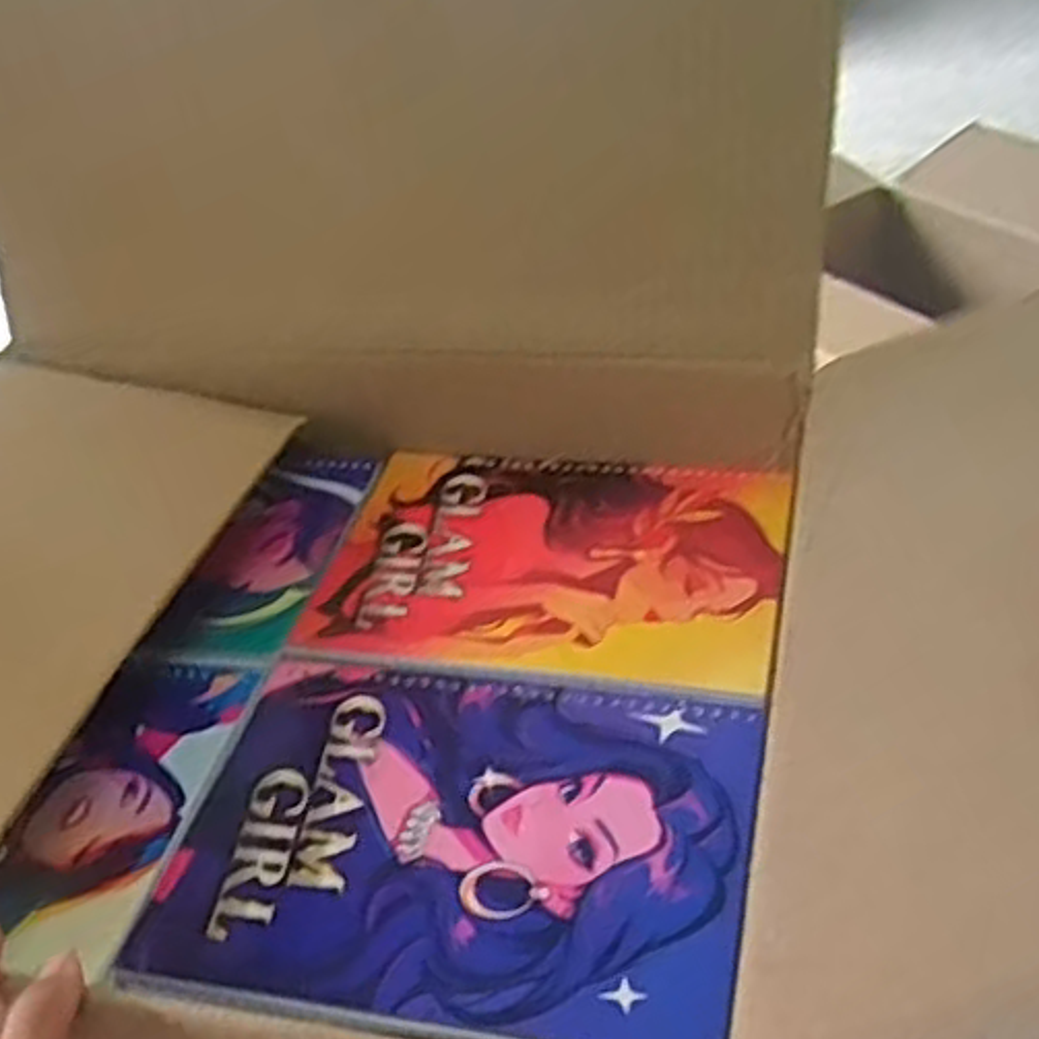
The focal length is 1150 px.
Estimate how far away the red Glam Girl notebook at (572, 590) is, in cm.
50.6
